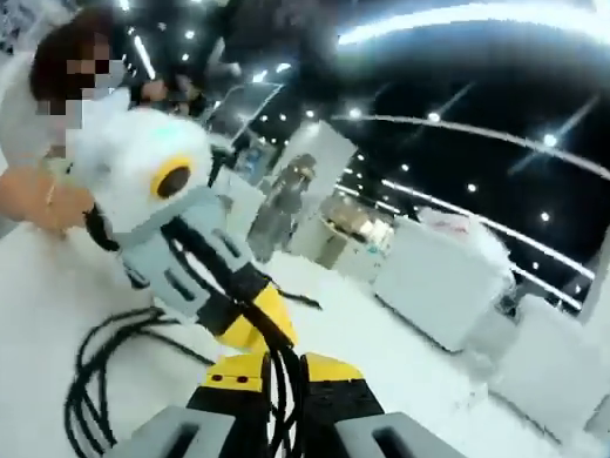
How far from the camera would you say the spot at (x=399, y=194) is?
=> 5061 millimeters
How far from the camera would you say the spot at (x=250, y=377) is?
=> 76 millimeters
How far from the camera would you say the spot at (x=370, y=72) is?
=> 2925 millimeters
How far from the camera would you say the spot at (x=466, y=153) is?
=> 3217 millimeters
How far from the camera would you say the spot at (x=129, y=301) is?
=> 185 millimeters
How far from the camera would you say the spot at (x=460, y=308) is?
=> 546 millimeters
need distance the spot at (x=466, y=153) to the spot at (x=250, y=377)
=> 4267 millimeters
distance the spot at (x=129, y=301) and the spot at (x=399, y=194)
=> 5414 millimeters
